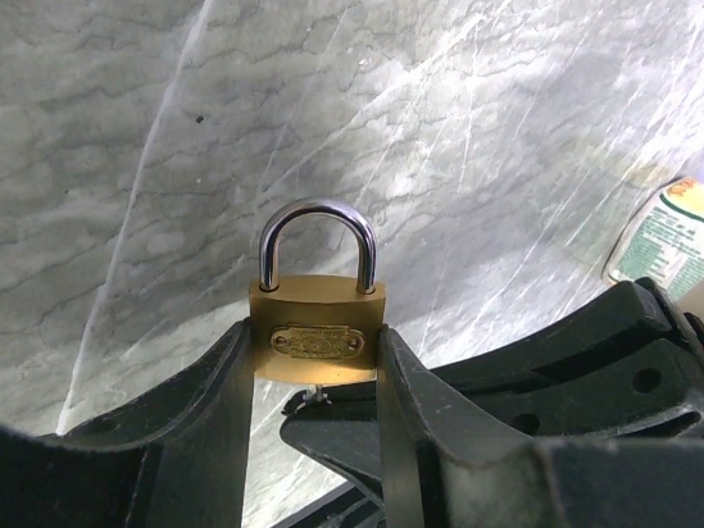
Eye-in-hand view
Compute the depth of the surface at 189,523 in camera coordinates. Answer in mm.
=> 74 mm.
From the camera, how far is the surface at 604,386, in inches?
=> 5.3 in.
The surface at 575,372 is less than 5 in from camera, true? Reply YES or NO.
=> NO.
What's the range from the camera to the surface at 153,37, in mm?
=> 104 mm.
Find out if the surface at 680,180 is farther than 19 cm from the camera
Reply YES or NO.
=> YES.
